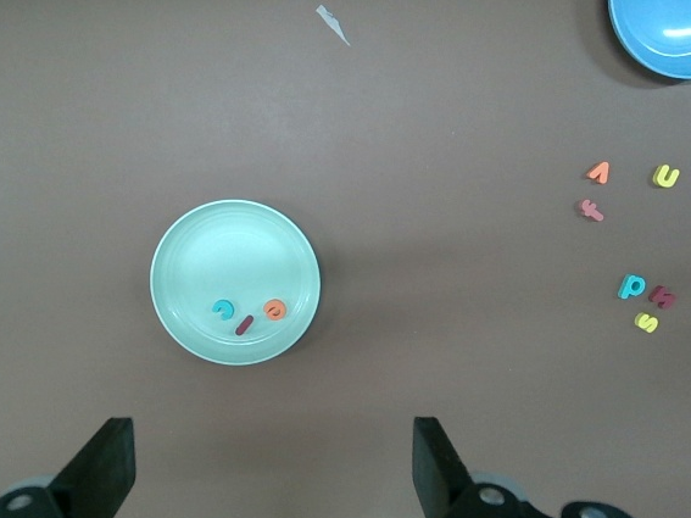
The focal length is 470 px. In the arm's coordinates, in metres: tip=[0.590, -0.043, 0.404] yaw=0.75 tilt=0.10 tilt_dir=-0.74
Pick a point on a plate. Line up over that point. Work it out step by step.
Plate: at (232, 259)
Where the gripper would land: (293, 240)
Offset right in the picture: about -0.074 m
Offset up in the picture: about -0.022 m
Picture right, in the arm's axes = (cos(yaw), sin(yaw)) = (cos(0.75), sin(0.75)) = (0.732, 0.682)
Picture up, in the arm's axes = (-sin(yaw), cos(yaw)) = (-0.682, 0.732)
Move = offset right * picture right + offset up * picture up = -0.074 * (0.732, 0.682) + (-0.022) * (-0.682, 0.732) = (-0.039, -0.067) m
Target = tip + move = (0.590, -0.043) + (-0.039, -0.067) = (0.551, -0.110) m
Distance to move = sqrt((-0.039)^2 + (-0.067)^2) = 0.078 m
Lined up to begin with (within 0.02 m)? 0.078 >= 0.02, so no
